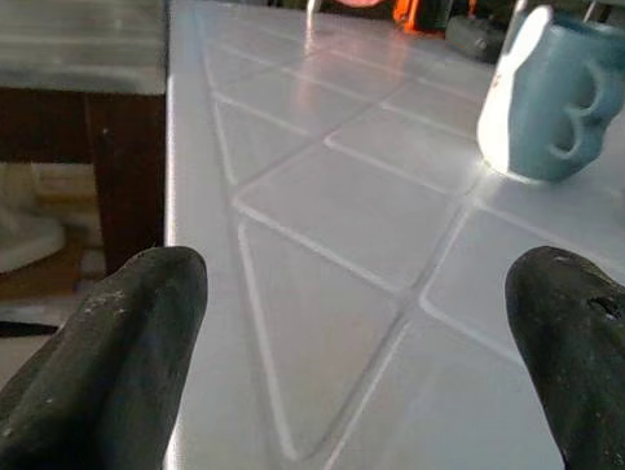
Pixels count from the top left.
Looking at the surface at column 390, row 202 and the surface at column 330, row 389, the one further back is the surface at column 390, row 202.
In terms of distance to the camera, between the surface at column 333, row 102 and the surface at column 366, row 55 the larger belongs to the surface at column 366, row 55.
The distance of the surface at column 330, row 389 from the surface at column 423, row 330 is about 49 millimeters.
The camera sees the surface at column 423, row 330 at a depth of 196 millimeters.
